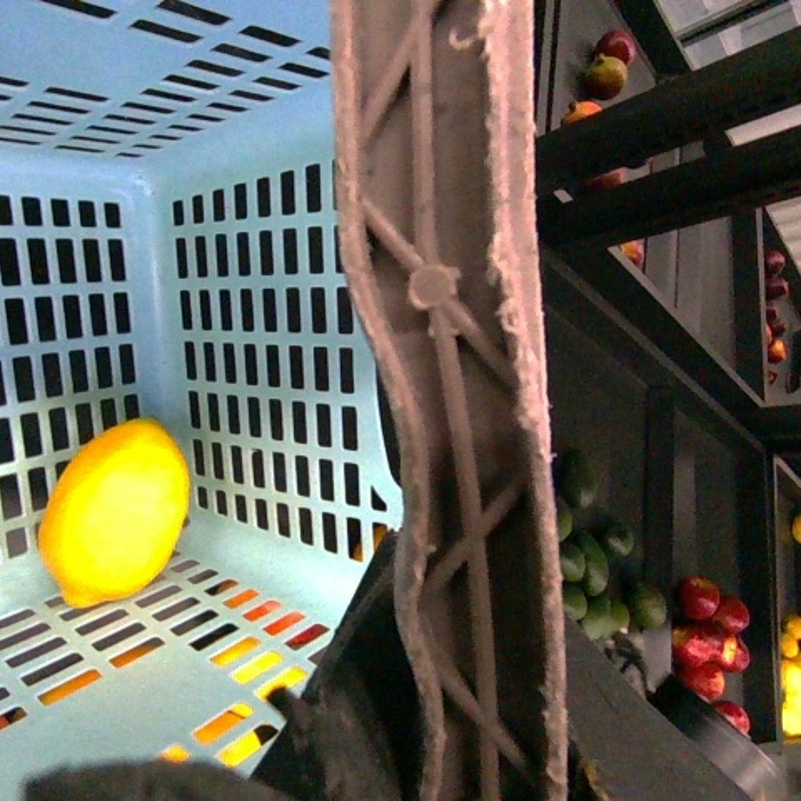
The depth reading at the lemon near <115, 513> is 29 cm.
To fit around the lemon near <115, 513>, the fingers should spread 6 cm.
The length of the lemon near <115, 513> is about 9 cm.
